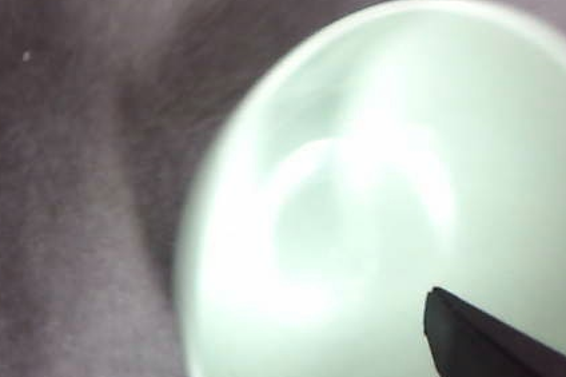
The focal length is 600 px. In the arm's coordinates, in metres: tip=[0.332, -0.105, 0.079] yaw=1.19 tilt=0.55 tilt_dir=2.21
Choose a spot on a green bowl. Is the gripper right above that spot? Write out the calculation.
Green bowl: at (429, 145)
Where the gripper would land: (147, 282)
Error right in the picture: about 0.090 m
Error up in the picture: about 0.042 m
Picture right, in the arm's axes = (cos(yaw), sin(yaw)) = (cos(1.19), sin(1.19)) = (0.372, 0.928)
Picture up, in the arm's axes = (-sin(yaw), cos(yaw)) = (-0.928, 0.372)
Move = error right * picture right + error up * picture up = 0.090 * (0.372, 0.928) + 0.042 * (-0.928, 0.372) = (-0.005, 0.099) m
Target = tip + move = (0.332, -0.105) + (-0.005, 0.099) = (0.327, -0.006) m
Distance to move = sqrt((-0.005)^2 + 0.099^2) = 0.099 m
Lined up (within 0.02 m)? 0.099 >= 0.02, so no
